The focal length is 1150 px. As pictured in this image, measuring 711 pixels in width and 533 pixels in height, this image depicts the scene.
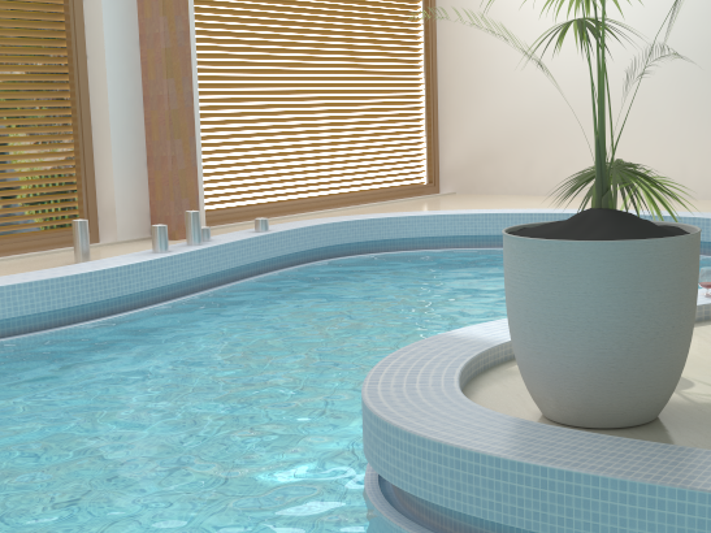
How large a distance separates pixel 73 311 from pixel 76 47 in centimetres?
291

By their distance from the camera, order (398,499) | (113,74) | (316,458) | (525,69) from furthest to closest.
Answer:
(525,69) → (113,74) → (316,458) → (398,499)

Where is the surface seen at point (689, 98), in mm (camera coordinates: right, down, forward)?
(3508, -1766, 12040)

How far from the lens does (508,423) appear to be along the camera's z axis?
360 centimetres

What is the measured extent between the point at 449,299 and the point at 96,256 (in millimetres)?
2778

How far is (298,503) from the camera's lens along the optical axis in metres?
3.93

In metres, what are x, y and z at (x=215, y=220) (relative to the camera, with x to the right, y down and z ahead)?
(-1.31, -0.43, 10.89)

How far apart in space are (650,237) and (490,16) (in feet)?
33.0

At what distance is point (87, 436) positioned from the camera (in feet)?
15.9

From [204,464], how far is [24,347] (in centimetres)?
273

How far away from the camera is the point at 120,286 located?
303 inches

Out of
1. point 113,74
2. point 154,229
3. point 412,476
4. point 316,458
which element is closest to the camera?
point 412,476

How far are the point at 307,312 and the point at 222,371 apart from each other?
1683mm

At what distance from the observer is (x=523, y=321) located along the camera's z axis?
12.4 ft

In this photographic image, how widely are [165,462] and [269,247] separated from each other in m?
5.02

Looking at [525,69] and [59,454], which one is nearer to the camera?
[59,454]

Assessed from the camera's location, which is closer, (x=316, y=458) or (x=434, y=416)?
(x=434, y=416)

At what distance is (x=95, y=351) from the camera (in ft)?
21.6

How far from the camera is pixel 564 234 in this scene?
150 inches

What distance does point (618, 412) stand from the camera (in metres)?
3.72

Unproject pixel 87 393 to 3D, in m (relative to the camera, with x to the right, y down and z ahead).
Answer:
(-1.29, 0.61, 5.61)

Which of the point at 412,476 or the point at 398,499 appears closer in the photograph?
the point at 412,476

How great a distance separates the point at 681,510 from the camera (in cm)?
296
